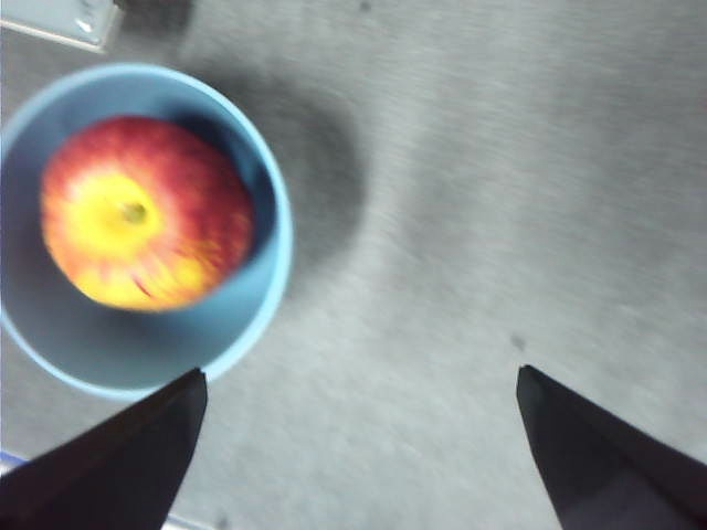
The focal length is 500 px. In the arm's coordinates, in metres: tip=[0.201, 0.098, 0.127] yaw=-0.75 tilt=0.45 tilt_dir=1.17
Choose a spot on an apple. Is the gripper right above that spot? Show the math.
Apple: at (148, 221)
Spot straight below the gripper: (400, 340)
Gap right in the image ≈ -0.083 m
Gap up in the image ≈ 0.045 m
Image right, in the arm's axes = (cos(yaw), sin(yaw)) = (cos(-0.75), sin(-0.75)) = (0.732, -0.682)
Image up, in the arm's axes = (-sin(yaw), cos(yaw)) = (0.682, 0.732)
Move = gap right × image right + gap up × image up = -0.083 × (0.732, -0.682) + 0.045 × (0.682, 0.732) = (-0.030, 0.090) m
Target = tip + move = (0.201, 0.098) + (-0.030, 0.090) = (0.171, 0.188) m
Distance to move = √((-0.030)² + 0.090²) = 0.095 m
Lined up (within 0.02 m)? 0.095 ≥ 0.02, so no
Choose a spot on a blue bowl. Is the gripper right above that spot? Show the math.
Blue bowl: at (108, 352)
Spot straight below the gripper: (400, 340)
Gap right in the image ≈ -0.115 m
Gap up in the image ≈ -0.004 m
Image right, in the arm's axes = (cos(yaw), sin(yaw)) = (cos(-0.75), sin(-0.75)) = (0.732, -0.682)
Image up, in the arm's axes = (-sin(yaw), cos(yaw)) = (0.682, 0.732)
Move = gap right × image right + gap up × image up = -0.115 × (0.732, -0.682) + (-0.004) × (0.682, 0.732) = (-0.087, 0.076) m
Target = tip + move = (0.201, 0.098) + (-0.087, 0.076) = (0.114, 0.174) m
Distance to move = √((-0.087)² + 0.076²) = 0.116 m
Lined up (within 0.02 m)? 0.116 ≥ 0.02, so no
